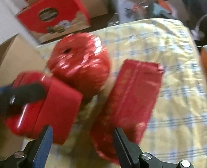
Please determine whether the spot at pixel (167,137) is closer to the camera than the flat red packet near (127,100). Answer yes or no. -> Yes.
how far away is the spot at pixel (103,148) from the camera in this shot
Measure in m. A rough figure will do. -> 0.17 meters.
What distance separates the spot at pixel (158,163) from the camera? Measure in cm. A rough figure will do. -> 7 centimeters.
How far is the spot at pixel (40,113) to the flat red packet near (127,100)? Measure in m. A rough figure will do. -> 0.12 meters.
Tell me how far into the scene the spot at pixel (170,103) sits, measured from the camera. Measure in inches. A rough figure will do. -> 7 inches.
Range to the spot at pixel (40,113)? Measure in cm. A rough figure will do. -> 13 centimeters.
